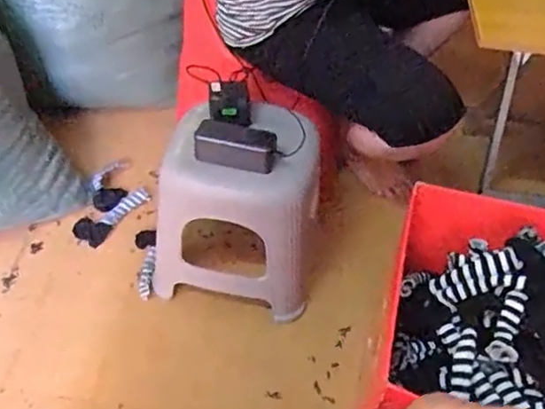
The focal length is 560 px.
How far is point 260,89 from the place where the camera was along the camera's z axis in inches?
49.16

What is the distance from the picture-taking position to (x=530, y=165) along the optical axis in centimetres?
153.2

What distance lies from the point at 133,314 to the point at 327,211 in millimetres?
551

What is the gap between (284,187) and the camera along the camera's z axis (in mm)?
946

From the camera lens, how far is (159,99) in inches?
64.26

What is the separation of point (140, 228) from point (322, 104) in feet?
1.661

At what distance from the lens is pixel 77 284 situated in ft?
3.909

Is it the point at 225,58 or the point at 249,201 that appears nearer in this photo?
the point at 249,201

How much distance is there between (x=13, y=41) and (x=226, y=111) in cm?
74.6

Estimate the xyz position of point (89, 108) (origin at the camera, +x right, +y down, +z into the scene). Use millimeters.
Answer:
(-524, -269, 1628)

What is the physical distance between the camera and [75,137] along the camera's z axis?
165.3 centimetres

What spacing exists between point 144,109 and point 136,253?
1.815 ft

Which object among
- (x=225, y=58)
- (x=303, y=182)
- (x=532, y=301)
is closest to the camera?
(x=532, y=301)

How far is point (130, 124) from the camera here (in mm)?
1661

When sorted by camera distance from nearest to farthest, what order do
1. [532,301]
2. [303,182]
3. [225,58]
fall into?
[532,301] < [303,182] < [225,58]

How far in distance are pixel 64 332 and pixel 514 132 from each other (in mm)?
1228

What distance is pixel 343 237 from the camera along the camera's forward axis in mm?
1449

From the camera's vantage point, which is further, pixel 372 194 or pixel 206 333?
pixel 372 194

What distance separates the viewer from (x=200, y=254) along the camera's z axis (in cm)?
129.8

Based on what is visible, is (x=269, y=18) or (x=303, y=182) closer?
(x=303, y=182)

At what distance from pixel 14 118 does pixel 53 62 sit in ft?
1.161

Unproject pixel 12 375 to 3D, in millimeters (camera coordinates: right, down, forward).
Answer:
(-524, 346, 1101)

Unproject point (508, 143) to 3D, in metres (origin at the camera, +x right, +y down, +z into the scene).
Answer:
(0.632, -0.160, 1.539)
